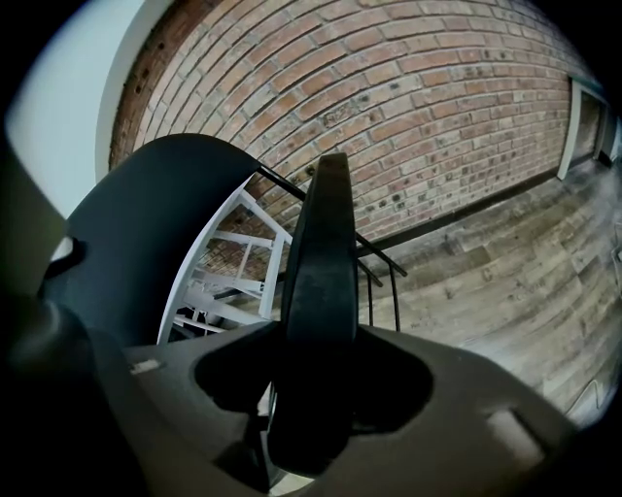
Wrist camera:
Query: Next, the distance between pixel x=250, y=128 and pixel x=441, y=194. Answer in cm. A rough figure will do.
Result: around 85 cm
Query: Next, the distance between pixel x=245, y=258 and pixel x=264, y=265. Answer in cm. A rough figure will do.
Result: around 61 cm
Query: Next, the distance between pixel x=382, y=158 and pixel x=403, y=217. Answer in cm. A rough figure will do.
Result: around 35 cm
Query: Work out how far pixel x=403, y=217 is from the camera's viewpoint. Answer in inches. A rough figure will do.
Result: around 27 in
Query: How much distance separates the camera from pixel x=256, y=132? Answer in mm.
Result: around 402 mm
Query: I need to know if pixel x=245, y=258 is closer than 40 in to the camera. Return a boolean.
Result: true
